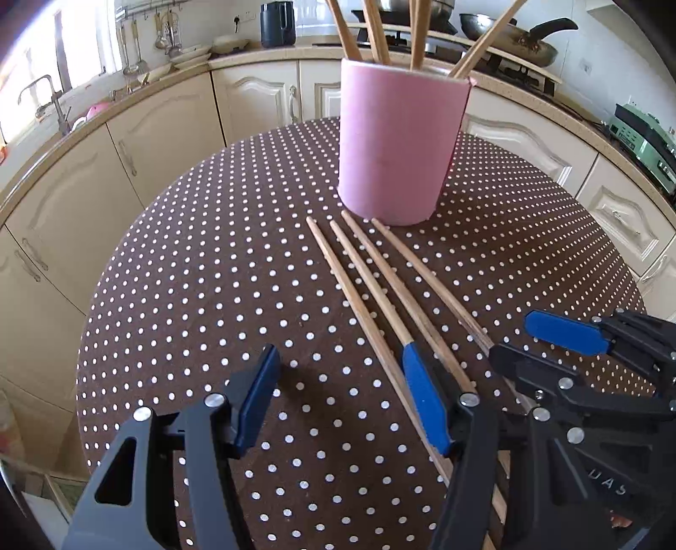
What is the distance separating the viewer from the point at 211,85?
2.179ft

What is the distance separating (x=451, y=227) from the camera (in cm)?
17.9

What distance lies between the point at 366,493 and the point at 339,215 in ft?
0.566

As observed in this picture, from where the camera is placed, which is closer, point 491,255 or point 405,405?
point 405,405

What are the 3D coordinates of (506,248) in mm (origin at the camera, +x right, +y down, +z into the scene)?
(129, -26, 171)

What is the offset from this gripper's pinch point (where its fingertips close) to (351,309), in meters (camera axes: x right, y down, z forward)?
(0.006, -0.020, 0.010)

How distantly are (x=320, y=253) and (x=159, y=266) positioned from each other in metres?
0.122

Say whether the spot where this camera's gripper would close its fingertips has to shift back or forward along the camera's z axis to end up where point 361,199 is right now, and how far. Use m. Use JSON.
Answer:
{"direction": "forward", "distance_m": 0.040}

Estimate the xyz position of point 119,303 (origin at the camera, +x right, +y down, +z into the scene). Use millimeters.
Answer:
(-162, 16, 139)

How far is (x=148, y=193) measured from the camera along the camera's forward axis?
0.674 meters

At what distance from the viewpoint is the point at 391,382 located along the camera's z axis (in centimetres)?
11.8

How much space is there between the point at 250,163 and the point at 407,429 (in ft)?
0.845

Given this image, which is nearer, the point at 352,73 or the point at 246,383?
the point at 246,383

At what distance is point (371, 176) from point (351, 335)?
96 millimetres

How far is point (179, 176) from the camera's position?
768mm

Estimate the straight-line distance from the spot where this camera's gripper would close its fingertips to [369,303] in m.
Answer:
0.031

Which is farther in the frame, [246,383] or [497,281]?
[497,281]

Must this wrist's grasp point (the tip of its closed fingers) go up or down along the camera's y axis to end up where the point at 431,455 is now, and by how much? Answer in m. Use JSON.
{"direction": "down", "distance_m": 0.046}

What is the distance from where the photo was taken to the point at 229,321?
135mm

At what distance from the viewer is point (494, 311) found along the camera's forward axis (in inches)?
5.50

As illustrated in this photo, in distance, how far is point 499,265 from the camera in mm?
160

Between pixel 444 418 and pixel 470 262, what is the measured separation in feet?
0.408

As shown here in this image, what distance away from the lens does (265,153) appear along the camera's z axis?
0.803 ft

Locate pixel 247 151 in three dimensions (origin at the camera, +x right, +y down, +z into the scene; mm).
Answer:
(-103, -146, 250)

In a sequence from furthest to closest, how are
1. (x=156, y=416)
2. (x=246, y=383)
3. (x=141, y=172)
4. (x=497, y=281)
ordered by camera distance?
(x=141, y=172)
(x=497, y=281)
(x=246, y=383)
(x=156, y=416)

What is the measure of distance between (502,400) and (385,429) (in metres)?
0.067

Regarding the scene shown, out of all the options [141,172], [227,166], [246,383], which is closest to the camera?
[246,383]
